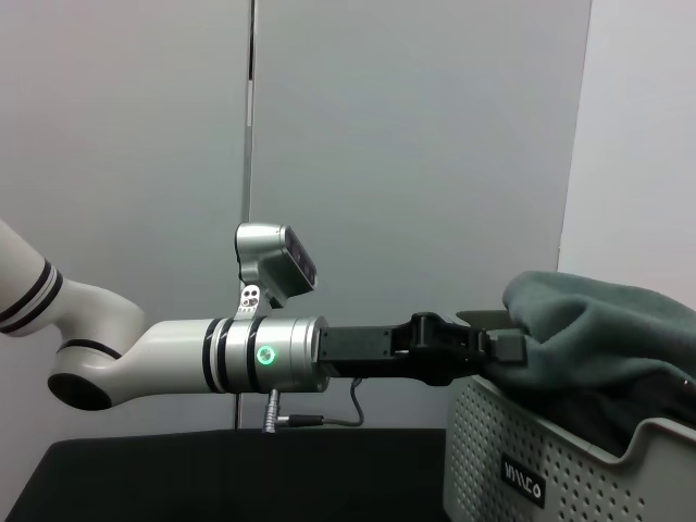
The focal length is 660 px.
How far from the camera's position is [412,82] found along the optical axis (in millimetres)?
747

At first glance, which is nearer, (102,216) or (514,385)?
(514,385)

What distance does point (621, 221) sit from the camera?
28.62 inches

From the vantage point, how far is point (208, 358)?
1.505ft

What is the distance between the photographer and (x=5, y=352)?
0.706 m

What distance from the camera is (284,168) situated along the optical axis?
72.8cm

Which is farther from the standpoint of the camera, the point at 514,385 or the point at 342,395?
the point at 342,395

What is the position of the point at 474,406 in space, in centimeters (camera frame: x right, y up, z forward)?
(10.0, -12.0, 55.3)

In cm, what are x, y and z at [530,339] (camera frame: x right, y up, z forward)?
(12.1, -5.3, 45.7)

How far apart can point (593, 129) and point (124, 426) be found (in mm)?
636

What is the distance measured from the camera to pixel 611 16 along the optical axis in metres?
0.755

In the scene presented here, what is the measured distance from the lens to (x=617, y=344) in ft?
1.414

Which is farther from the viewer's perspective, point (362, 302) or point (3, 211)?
point (362, 302)

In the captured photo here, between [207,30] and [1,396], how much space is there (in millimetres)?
446

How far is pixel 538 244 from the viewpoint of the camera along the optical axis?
0.817 metres

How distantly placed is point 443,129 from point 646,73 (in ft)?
0.717

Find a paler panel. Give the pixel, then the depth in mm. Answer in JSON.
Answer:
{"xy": [642, 131], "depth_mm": 700}

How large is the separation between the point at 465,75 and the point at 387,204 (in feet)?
0.569
